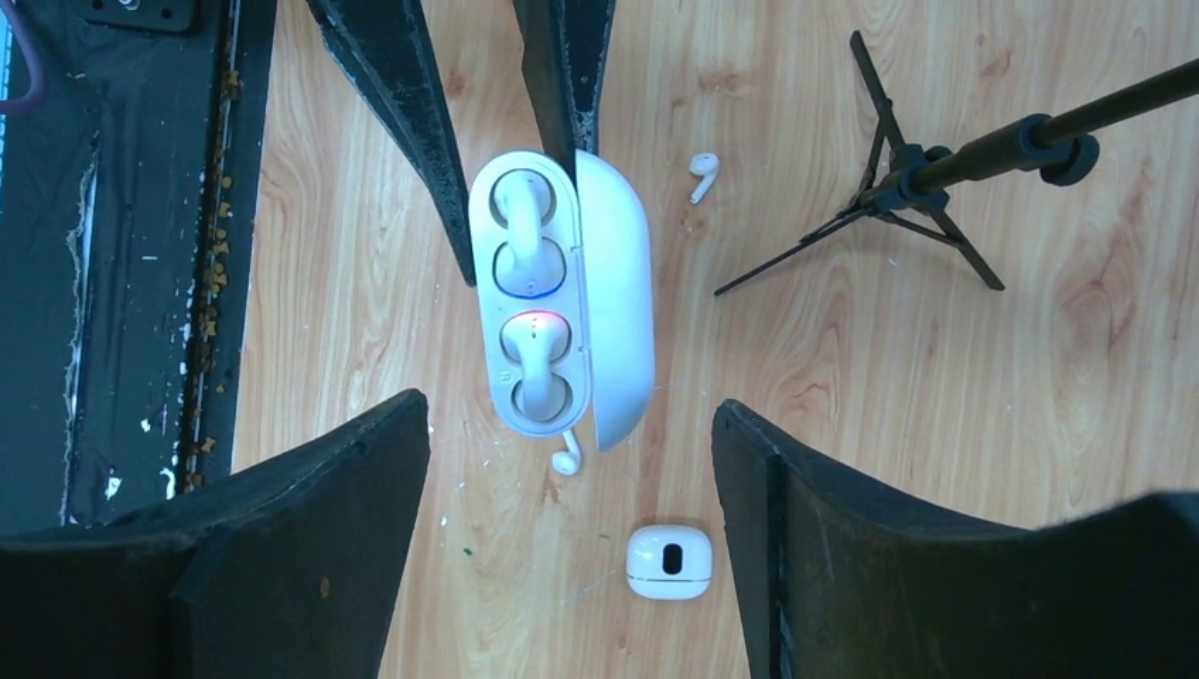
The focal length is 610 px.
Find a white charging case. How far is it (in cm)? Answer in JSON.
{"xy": [597, 227], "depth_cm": 12.0}
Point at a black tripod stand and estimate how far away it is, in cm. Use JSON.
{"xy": [1047, 144], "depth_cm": 23.4}
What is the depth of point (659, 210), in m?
0.388
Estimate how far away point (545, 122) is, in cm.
15.2
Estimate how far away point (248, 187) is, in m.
0.392
